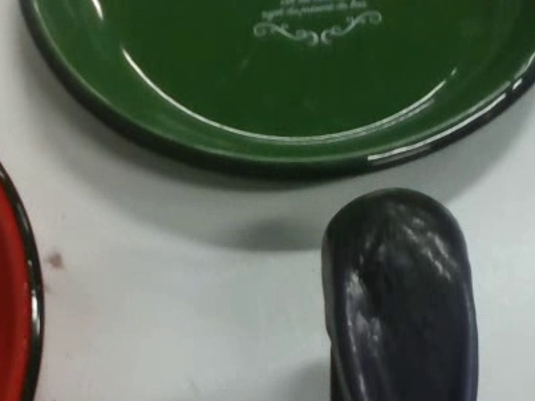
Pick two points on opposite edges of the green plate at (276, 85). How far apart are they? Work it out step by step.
Real size ~ 17.2 cm
Opposite edges: (67, 85), (529, 85)
Size in pixels = 529 - 67 = 462 px
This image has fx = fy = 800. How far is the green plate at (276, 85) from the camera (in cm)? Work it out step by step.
Distance = focal length * real size / size in pixels = 800 * 17.2 / 462 = 29.8 cm
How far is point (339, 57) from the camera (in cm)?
33.0
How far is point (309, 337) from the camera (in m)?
0.29
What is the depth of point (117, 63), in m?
0.33
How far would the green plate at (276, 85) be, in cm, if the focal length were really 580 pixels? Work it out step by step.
Distance = focal length * real size / size in pixels = 580 * 17.2 / 462 = 21.6 cm
